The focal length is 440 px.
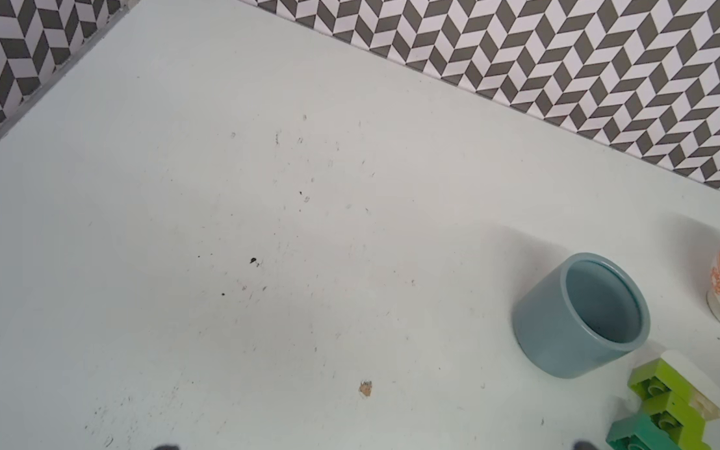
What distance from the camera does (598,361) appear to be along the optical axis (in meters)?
0.330

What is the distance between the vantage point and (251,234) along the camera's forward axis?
368 mm

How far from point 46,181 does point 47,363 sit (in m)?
0.142

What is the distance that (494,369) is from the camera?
36.5 centimetres

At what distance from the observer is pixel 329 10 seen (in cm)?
53.6

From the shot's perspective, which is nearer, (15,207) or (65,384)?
(65,384)

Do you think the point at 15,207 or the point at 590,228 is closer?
the point at 15,207

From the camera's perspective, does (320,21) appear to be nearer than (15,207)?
No

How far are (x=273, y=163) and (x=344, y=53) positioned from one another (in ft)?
0.680

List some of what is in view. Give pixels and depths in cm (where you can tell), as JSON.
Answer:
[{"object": "white brick", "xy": [708, 385], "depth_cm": 38.0}, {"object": "table", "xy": [231, 228], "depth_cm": 36.6}, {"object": "grey-blue cup", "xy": [581, 315]}]

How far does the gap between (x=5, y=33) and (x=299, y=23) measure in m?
0.312

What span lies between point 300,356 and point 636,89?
0.508m

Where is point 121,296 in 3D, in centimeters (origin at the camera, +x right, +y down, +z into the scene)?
(-17.3, 4.9, 31.4)

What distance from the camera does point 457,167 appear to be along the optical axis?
1.592ft

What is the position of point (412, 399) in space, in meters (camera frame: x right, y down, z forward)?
(0.039, 0.122, 0.334)

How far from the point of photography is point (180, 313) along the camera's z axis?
12.55 inches

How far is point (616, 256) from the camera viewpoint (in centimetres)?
48.1

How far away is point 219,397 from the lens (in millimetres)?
297
